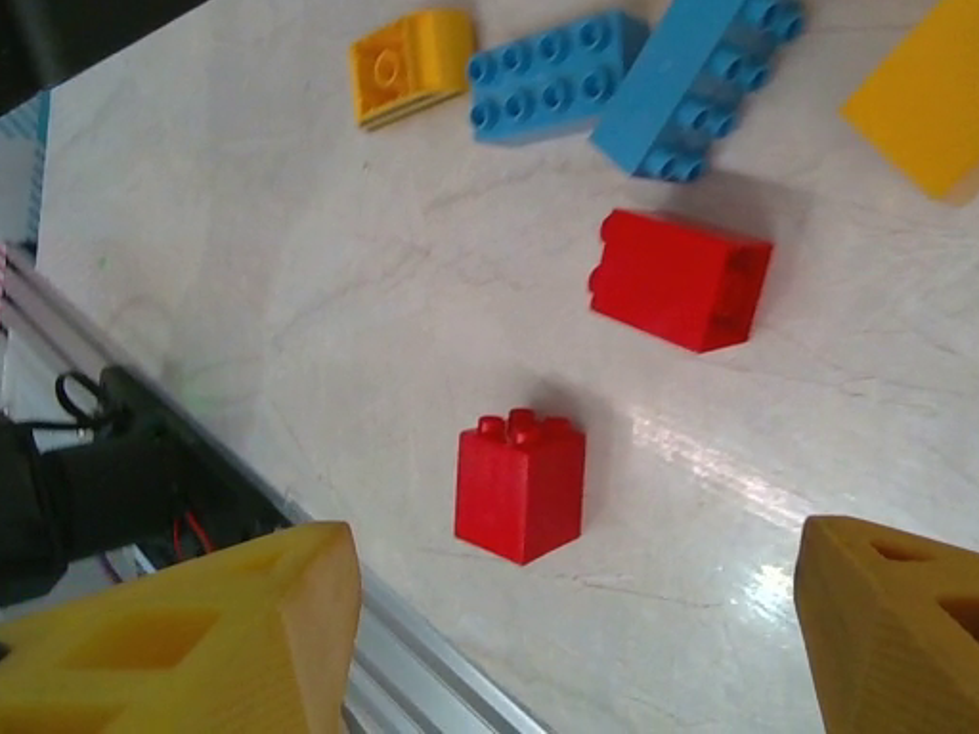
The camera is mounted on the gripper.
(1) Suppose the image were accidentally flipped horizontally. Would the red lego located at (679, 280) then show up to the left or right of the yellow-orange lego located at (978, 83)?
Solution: Right
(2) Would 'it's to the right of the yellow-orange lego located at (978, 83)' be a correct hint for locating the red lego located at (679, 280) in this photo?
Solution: No
